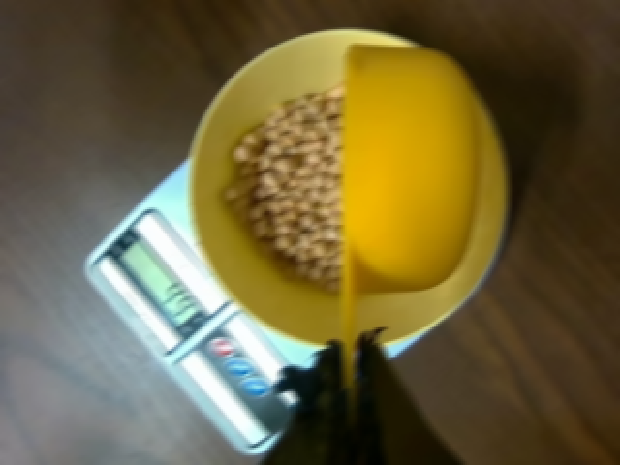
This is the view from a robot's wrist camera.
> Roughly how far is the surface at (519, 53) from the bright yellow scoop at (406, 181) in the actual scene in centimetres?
about 18.1 centimetres
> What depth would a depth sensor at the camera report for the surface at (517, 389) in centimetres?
about 23.5 centimetres
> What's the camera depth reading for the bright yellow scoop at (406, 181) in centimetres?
about 8.5 centimetres
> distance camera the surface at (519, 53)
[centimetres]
about 21.5 centimetres
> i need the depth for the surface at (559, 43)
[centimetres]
about 21.1 centimetres
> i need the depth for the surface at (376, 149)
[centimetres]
about 8.5 centimetres
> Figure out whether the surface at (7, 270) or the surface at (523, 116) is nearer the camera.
the surface at (523, 116)
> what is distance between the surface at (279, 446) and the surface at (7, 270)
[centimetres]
about 27.7 centimetres
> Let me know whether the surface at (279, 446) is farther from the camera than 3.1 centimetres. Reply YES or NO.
YES
